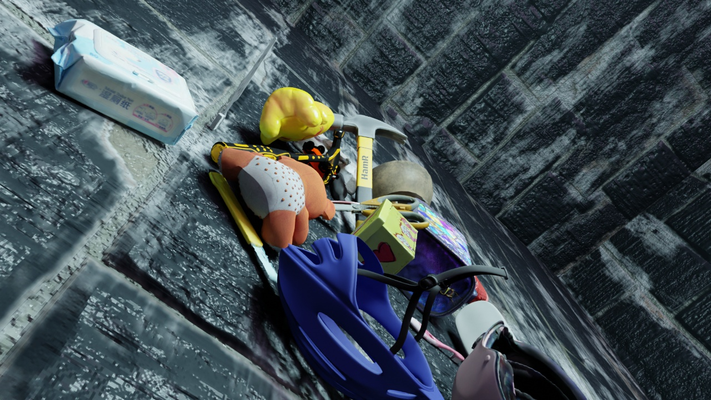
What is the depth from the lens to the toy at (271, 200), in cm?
73.2
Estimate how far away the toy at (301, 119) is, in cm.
97.4
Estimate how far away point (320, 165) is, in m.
1.028
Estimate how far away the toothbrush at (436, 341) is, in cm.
86.8
